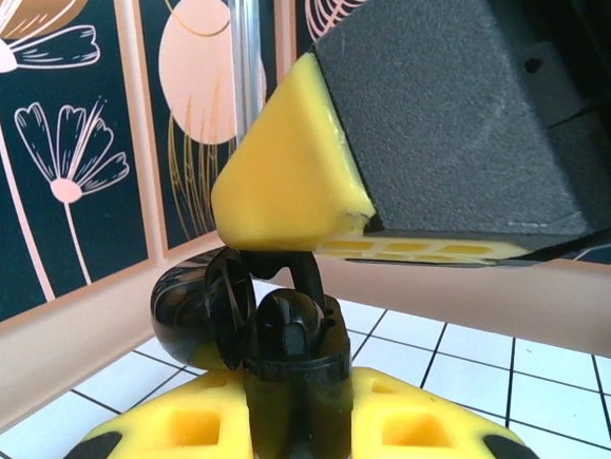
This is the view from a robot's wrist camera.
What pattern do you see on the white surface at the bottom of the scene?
It has a grid of dark lines, like square tiles.
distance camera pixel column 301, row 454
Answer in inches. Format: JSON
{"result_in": 3}
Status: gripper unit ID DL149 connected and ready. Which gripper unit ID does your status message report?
The status message reports gripper unit ID DL149.
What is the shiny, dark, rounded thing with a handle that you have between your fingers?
It looks like a black mug.
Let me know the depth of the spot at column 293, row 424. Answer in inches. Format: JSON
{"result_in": 3}
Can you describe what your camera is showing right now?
A yellow and black gripper is at a glossy black object with a handle, above a white gridded surface with decorated panels behind it.
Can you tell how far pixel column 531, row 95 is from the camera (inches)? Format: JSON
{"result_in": 3}
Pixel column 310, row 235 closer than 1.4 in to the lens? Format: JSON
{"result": false}
